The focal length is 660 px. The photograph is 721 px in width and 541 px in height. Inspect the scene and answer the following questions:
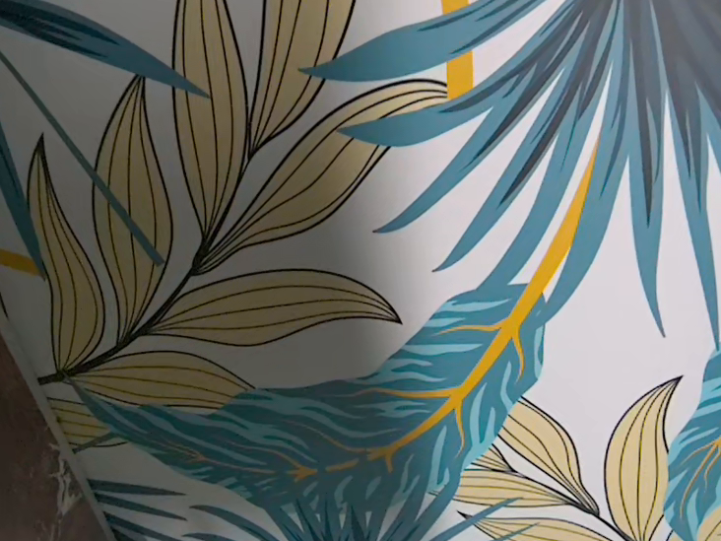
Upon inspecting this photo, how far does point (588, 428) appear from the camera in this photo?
638 mm

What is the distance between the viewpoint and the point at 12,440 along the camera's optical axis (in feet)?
1.848

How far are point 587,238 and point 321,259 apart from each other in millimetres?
196

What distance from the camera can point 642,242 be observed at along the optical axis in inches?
19.60

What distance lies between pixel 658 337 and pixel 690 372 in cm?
5.2

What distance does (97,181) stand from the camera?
18.88 inches

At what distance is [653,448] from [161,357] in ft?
1.537

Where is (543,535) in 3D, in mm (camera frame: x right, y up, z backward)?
(197, -274, -758)

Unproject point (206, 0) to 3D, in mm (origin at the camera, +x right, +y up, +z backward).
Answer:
(-95, 154, -393)

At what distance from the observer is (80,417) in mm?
670

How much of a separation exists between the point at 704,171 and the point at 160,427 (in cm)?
52.9

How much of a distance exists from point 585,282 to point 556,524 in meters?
0.336

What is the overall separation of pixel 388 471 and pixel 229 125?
1.326ft

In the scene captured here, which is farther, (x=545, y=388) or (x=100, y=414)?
(x=100, y=414)

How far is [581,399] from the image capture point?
61.2 centimetres

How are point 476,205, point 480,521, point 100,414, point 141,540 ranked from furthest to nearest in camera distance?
point 141,540 → point 480,521 → point 100,414 → point 476,205

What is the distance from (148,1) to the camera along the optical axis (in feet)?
1.292

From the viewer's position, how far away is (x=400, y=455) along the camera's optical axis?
2.243ft

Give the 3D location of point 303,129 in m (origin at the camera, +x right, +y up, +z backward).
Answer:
(-0.040, 0.090, -0.446)

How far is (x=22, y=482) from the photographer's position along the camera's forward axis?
1.914ft

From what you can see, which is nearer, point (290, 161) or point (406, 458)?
point (290, 161)

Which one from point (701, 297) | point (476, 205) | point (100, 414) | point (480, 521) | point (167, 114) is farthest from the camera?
point (480, 521)

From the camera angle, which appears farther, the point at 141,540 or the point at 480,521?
the point at 141,540
